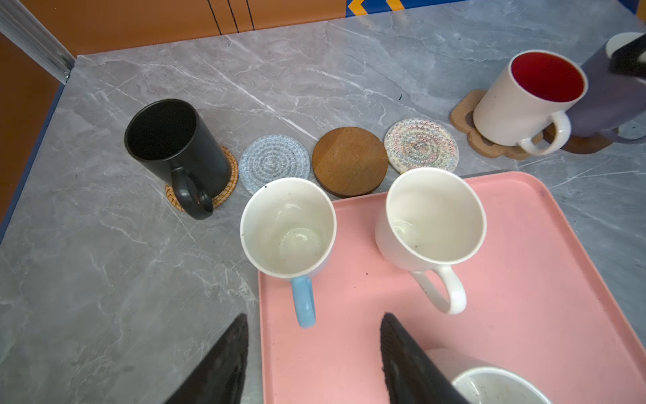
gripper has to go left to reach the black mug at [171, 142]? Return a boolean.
true
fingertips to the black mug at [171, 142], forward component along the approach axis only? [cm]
24 centimetres
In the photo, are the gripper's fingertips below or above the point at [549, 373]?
above
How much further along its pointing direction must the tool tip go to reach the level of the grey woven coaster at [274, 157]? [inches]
11 inches
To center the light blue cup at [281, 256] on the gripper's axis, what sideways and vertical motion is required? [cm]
left 4 centimetres, down 10 centimetres
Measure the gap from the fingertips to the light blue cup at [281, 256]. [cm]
19 centimetres
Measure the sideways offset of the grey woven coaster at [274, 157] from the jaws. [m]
left 0.06 metres
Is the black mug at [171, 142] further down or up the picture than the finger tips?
up
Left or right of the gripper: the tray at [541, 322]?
right
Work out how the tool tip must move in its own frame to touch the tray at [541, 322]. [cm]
right 25 centimetres, down 13 centimetres, forward 10 centimetres
